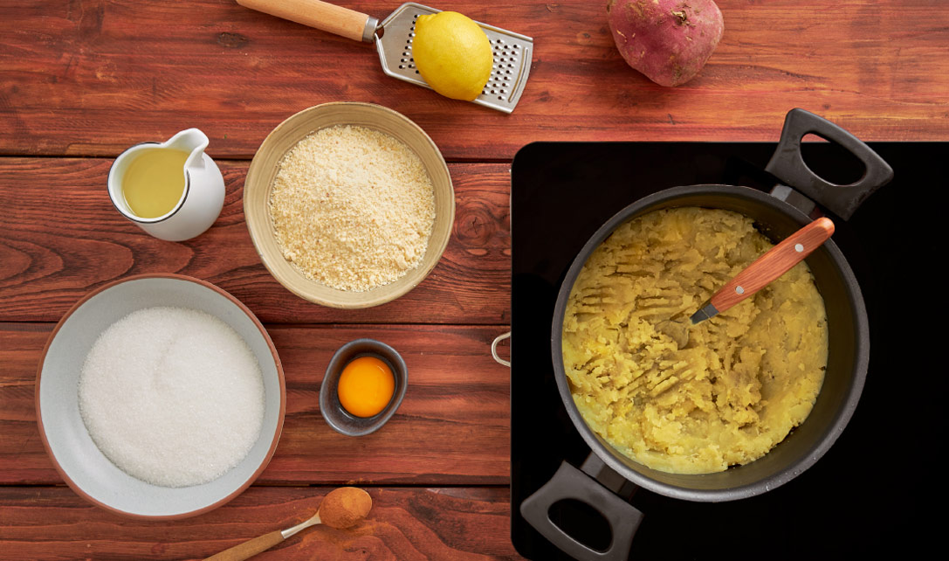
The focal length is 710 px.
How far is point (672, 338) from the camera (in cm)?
51.1
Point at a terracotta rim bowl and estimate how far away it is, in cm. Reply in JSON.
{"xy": [74, 430], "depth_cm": 56.2}
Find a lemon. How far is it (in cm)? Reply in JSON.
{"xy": [451, 54], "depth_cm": 53.5}
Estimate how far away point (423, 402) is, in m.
0.58
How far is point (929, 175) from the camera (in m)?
0.55
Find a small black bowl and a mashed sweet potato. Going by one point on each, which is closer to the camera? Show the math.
Small black bowl: at (333, 382), depth ≈ 56.4 cm
Mashed sweet potato: at (718, 356), depth ≈ 51.1 cm
Compare the depths: 51.1 < 56.4
Answer: mashed sweet potato
